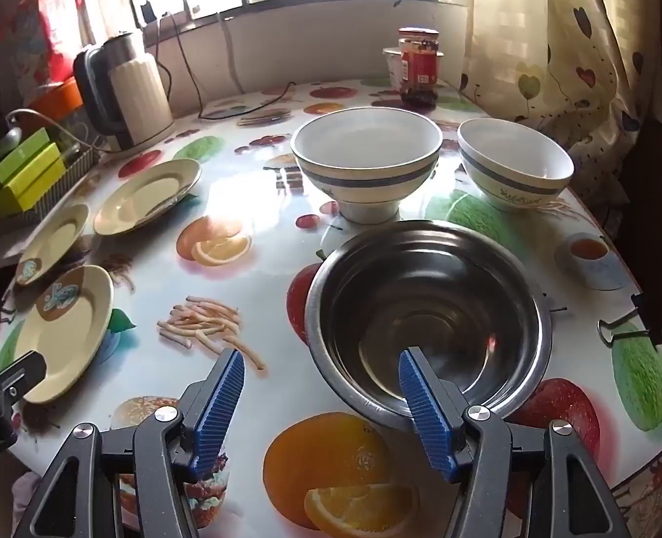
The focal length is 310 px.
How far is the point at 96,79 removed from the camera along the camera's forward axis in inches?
12.55

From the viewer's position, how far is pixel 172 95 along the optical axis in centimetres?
59.4

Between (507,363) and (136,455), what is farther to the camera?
(507,363)

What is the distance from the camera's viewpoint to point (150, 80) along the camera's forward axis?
40.2 cm

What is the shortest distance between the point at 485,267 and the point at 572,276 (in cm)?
10.4

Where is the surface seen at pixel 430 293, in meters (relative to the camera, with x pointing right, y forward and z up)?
(0.063, 0.183, -0.015)

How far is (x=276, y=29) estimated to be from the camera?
0.516 m

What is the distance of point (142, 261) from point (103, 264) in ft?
0.197

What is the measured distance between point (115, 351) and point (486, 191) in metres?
0.323

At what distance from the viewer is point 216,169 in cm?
34.5

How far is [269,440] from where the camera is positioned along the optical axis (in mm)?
141

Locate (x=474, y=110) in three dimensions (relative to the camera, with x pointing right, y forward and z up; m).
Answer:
(0.247, 0.427, 0.271)

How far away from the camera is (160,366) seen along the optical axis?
17.4 centimetres

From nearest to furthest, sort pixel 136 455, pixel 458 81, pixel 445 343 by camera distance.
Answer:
1. pixel 136 455
2. pixel 445 343
3. pixel 458 81

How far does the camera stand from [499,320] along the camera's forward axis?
15.5 cm

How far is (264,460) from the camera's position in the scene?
0.133 m

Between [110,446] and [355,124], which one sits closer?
[110,446]

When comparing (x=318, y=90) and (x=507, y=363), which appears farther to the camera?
(x=318, y=90)

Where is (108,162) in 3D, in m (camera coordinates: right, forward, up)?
(-0.436, 0.456, 0.213)

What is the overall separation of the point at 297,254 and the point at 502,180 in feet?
0.555

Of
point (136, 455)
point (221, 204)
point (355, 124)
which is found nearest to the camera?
point (136, 455)

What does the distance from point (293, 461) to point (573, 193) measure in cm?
37.1

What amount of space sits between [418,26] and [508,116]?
11.37 inches
